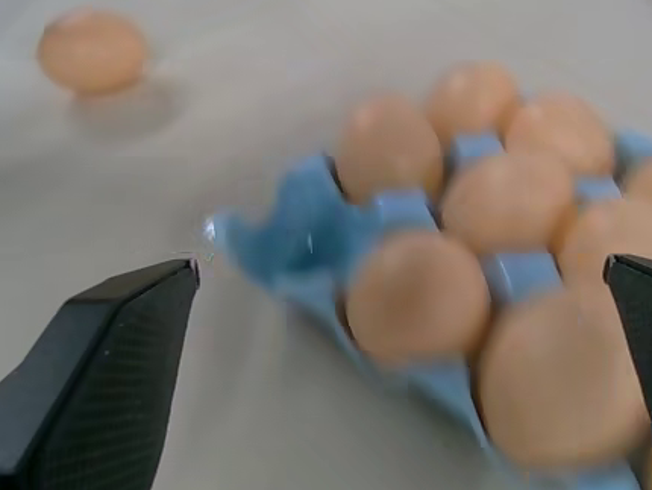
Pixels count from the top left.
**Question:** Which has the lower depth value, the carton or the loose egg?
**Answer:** The carton

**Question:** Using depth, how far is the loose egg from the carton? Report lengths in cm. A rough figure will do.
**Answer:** 16 centimetres

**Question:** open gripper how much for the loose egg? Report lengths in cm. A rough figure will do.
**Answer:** 5 centimetres

